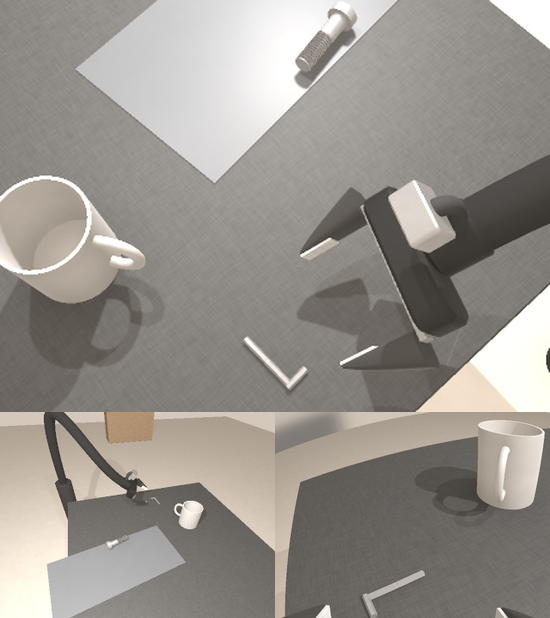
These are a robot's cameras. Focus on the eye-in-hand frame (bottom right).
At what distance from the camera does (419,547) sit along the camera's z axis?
0.225 metres

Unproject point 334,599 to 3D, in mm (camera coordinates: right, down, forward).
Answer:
(-72, 77, 181)

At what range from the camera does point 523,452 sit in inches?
8.38

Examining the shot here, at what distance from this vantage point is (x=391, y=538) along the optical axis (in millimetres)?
241

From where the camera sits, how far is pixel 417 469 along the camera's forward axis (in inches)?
15.11

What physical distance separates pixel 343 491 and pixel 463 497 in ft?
0.641

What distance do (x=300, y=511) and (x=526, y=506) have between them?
1.093ft

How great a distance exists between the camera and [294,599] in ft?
0.599

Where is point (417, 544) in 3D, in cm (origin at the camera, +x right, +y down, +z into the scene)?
(0.5, 3.1, 22.9)

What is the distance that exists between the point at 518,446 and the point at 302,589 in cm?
27.2

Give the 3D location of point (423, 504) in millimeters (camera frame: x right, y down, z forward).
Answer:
(14, -13, 289)

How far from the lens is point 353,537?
25.1 centimetres

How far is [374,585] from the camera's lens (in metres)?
0.191

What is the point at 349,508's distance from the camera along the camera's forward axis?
0.306 m

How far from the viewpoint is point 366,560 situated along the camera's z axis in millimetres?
218
